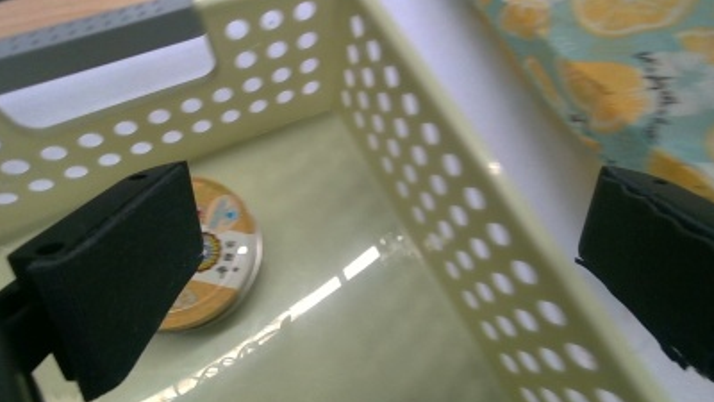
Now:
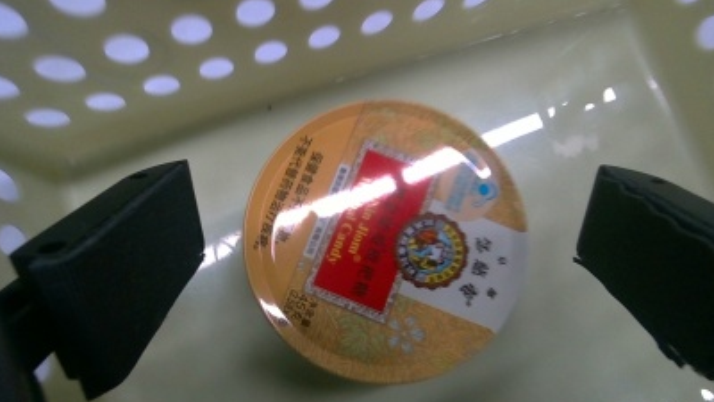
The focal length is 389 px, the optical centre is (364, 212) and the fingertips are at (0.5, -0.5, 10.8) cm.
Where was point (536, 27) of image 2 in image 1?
[281, 127]
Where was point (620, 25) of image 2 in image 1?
[334, 120]
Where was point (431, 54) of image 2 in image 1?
[219, 148]
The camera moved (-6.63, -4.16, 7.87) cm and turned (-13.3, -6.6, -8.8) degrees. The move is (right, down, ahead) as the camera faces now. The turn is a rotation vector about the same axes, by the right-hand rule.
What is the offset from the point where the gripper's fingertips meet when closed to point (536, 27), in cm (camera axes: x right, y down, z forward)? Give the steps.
Match in image 1: (281, 127)
Lens distortion: small
With the camera's turn undone = (281, 127) rotated by (13.3, 6.6, 8.8) degrees = (344, 19)
Shift in x = 344 - 536 = -192 px
Pixels from centre = 344 - 364 = -20 px
Depth = (focal length * move right - pixels from centre * move ahead) / shift = (389 * (-6.63) - (-20) * 7.87) / (-192) = (-2579.07 - (-157.4)) / (-192) = -2421.67 / (-192) = 12.6 cm
Right of the camera = (x - centre x) * depth / focal length = (536 - 364) * 12.6 / 389 = 5.6 cm
Down from the camera = (y - centre y) * depth / focal length = (27 - 212) * 12.6 / 389 = -6.0 cm
Offset = (right, down, depth) - fingertips = (5.6, -6.0, 12.6) - (0.5, -0.5, 10.8) = (5.1, -5.5, 1.8) cm
If I closed now, would that point be between the fingertips? no
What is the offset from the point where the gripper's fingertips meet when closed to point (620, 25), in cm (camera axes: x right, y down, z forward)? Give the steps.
Match in image 1: (334, 120)
Lens distortion: small
With the camera's turn undone = (334, 120) rotated by (13.3, 6.6, 8.8) degrees = (401, 17)
Shift in x = 401 - 620 = -219 px
Pixels from centre = 401 - 364 = 37 px
Depth = (focal length * move right - pixels from centre * move ahead) / shift = (389 * (-6.63) - 37 * 7.87) / (-219) = (-2579.07 - 291.19) / (-219) = -2870.26 / (-219) = 13.1 cm
Right of the camera = (x - centre x) * depth / focal length = (620 - 364) * 13.1 / 389 = 8.6 cm
Down from the camera = (y - centre y) * depth / focal length = (25 - 212) * 13.1 / 389 = -6.3 cm
Offset = (right, down, depth) - fingertips = (8.6, -6.3, 13.1) - (0.5, -0.5, 10.8) = (8.1, -5.8, 2.3) cm
If I closed now, would that point be between the fingertips? no
